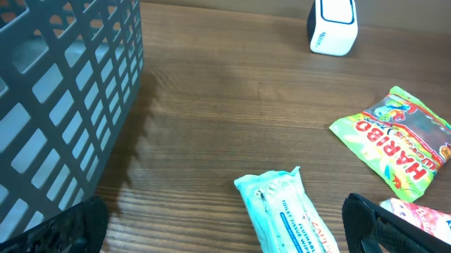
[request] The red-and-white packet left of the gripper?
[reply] no
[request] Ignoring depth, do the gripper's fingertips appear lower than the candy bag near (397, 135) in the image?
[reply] yes
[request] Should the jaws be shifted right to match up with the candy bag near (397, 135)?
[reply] yes
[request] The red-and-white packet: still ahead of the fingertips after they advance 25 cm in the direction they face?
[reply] no
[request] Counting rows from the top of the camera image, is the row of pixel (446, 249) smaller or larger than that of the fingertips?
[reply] larger
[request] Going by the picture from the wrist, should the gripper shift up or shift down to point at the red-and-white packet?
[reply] down
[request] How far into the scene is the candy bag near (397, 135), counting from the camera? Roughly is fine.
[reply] 34 cm
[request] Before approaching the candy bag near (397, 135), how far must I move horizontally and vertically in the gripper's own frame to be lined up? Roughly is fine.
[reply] right: 25 cm; down: 9 cm
